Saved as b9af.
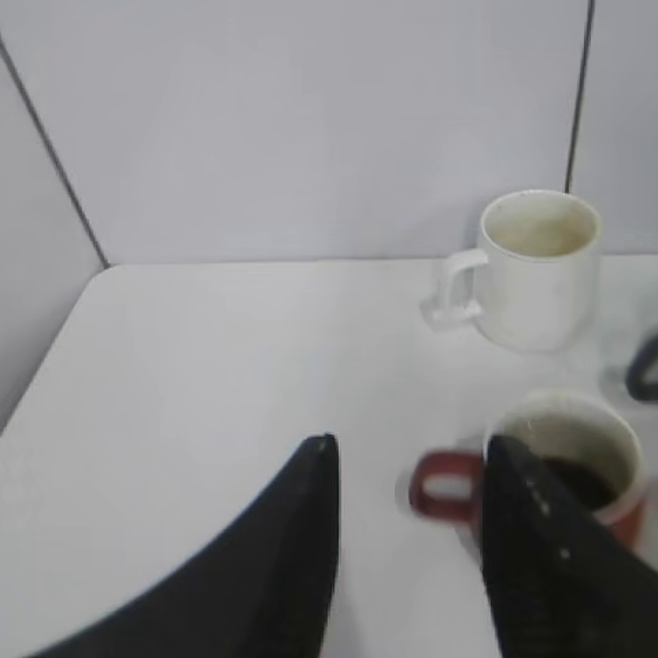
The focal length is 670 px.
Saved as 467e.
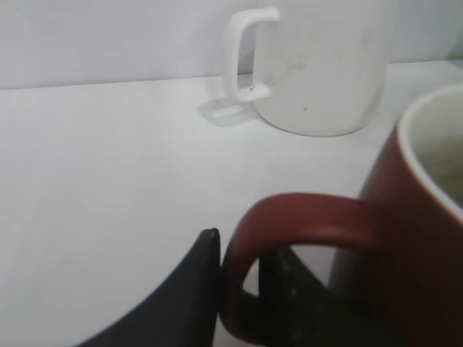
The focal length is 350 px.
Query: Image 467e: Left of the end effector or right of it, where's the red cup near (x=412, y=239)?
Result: Right.
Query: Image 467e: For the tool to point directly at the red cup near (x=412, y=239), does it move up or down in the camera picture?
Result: Up.
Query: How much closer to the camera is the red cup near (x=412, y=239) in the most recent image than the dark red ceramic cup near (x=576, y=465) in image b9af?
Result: 0.29 m.
